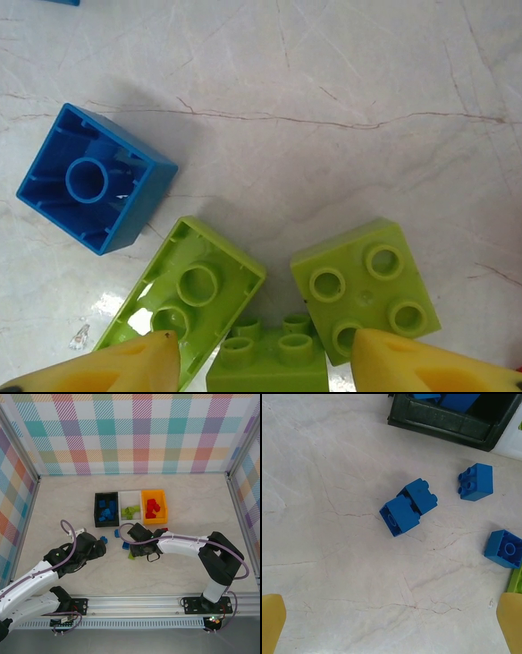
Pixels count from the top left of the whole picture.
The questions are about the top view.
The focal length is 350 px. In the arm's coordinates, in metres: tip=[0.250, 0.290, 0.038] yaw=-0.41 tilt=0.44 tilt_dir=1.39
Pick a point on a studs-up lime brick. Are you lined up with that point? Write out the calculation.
Studs-up lime brick: pixel (367, 288)
Spot straight below the gripper: (265, 347)
Gap right in the image ≈ 0.028 m
Gap up in the image ≈ 0.014 m
Image right, in the arm's axes = (cos(yaw), sin(yaw)) = (cos(-0.41), sin(-0.41)) = (0.917, -0.399)
Image up, in the arm's axes = (-sin(yaw), cos(yaw)) = (0.399, 0.917)
Move = gap right * image right + gap up * image up = 0.028 * (0.917, -0.399) + 0.014 * (0.399, 0.917) = (0.031, 0.002) m
Target = tip + move = (0.250, 0.290) + (0.031, 0.002) = (0.281, 0.292) m
Length of the move = sqrt(0.031^2 + 0.002^2) = 0.031 m
Lined up (within 0.02 m)? 0.031 >= 0.02, so no
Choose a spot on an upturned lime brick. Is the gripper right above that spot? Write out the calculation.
Upturned lime brick: pixel (187, 300)
Spot straight below the gripper: (265, 347)
Gap right in the image ≈ -0.026 m
Gap up in the image ≈ 0.009 m
Image right, in the arm's axes = (cos(yaw), sin(yaw)) = (cos(-0.41), sin(-0.41)) = (0.917, -0.399)
Image up, in the arm's axes = (-sin(yaw), cos(yaw)) = (0.399, 0.917)
Move = gap right * image right + gap up * image up = -0.026 * (0.917, -0.399) + 0.009 * (0.399, 0.917) = (-0.020, 0.019) m
Target = tip + move = (0.250, 0.290) + (-0.020, 0.019) = (0.230, 0.309) m
Length of the move = sqrt((-0.020)^2 + 0.019^2) = 0.028 m
Lined up (within 0.02 m)? 0.028 >= 0.02, so no
